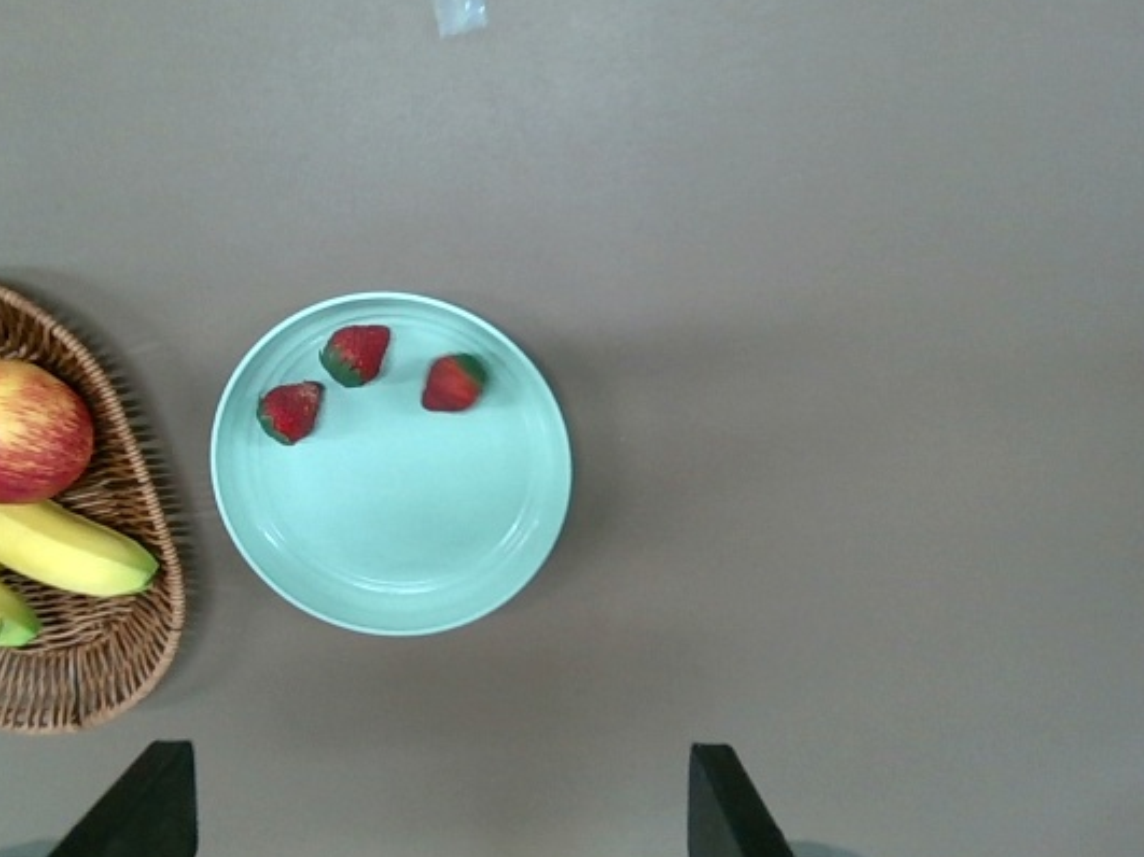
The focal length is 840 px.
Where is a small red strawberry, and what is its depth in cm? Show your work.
Location: (354, 352)
Opposite edges: (319, 356), (382, 356)
Size in pixels = 382 - 319 = 63 px
Real size ~ 3.2 cm
Distance = focal length * real size / size in pixels = 840 * 3.2 / 63 = 42.7 cm
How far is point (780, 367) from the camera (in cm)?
46.0
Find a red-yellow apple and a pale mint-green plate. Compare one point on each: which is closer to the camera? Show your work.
Red-yellow apple: pixel (5, 431), depth ~ 40.3 cm
Pale mint-green plate: pixel (408, 517), depth ~ 48.6 cm
Compare the depths: 40.3 < 48.6
Closer: red-yellow apple
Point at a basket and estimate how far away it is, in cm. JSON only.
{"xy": [100, 653], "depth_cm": 50.9}
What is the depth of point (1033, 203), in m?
0.432
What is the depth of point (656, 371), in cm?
46.3
